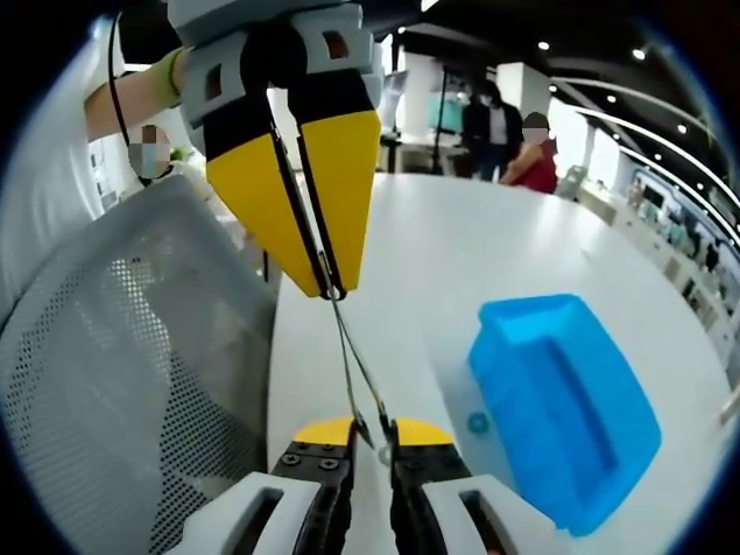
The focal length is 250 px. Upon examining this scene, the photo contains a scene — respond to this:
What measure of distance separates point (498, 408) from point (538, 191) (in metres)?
1.790

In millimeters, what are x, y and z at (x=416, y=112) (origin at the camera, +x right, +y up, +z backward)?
(751, 2738, -3371)

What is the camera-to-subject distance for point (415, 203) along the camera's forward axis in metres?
0.489

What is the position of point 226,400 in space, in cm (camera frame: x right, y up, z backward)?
(-11.1, -9.2, -14.9)

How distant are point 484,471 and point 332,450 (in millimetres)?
119

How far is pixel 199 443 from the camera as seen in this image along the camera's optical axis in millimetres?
111

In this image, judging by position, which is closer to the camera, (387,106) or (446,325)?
(446,325)

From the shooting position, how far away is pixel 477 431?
134mm

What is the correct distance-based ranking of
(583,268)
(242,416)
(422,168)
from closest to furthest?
(242,416)
(583,268)
(422,168)

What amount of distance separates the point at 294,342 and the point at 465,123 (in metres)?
2.148

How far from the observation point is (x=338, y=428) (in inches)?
3.25

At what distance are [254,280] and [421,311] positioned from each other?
165 mm

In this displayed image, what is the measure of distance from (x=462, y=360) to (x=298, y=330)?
0.470ft

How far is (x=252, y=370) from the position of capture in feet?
0.608

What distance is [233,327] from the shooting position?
0.190 metres

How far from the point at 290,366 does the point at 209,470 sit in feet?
0.354

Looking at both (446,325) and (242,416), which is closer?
(242,416)

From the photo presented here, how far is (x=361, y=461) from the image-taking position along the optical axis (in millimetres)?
121

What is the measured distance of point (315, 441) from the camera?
72mm

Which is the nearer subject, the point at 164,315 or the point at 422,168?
the point at 164,315

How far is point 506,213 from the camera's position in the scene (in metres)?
0.492

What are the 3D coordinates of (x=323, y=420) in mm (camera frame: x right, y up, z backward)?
(-32, -95, -144)

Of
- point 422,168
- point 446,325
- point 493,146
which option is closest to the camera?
point 446,325
